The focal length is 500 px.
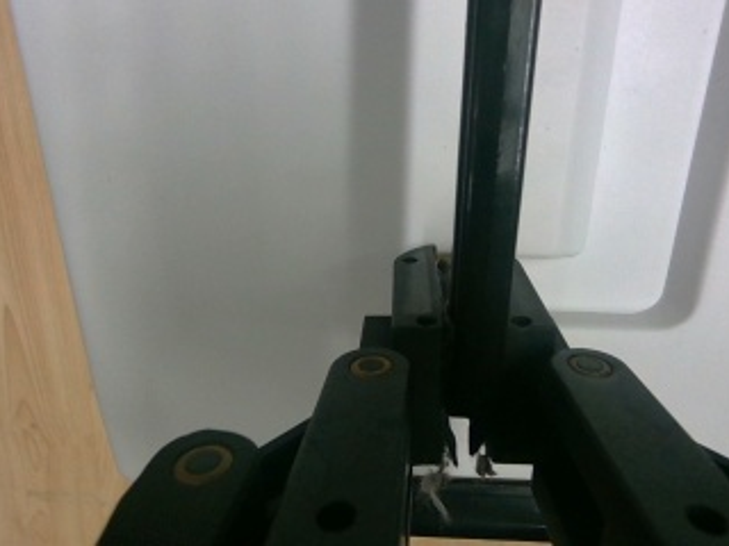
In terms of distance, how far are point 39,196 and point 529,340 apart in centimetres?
33.5

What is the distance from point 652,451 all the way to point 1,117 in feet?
1.21

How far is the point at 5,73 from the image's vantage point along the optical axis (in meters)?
0.30

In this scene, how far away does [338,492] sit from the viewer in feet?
0.17

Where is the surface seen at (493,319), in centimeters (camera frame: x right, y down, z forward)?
(2.0, 0.7, 7.6)

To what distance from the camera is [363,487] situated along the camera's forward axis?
5.3 centimetres

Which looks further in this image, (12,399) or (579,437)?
(12,399)

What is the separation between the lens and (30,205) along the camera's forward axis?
32.2cm

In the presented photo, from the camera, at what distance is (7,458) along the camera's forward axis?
1.292 ft

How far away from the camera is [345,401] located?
0.222 feet

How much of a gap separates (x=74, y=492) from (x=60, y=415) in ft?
0.23

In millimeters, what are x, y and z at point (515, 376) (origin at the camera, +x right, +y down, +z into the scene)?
(25, 17, 79)

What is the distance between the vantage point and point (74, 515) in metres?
0.41

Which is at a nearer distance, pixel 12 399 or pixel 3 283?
pixel 3 283

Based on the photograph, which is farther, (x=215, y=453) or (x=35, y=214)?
(x=35, y=214)

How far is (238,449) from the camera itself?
0.06m

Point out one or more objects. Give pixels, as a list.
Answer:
- bar [493,205]

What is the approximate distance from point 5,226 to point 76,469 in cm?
19.0
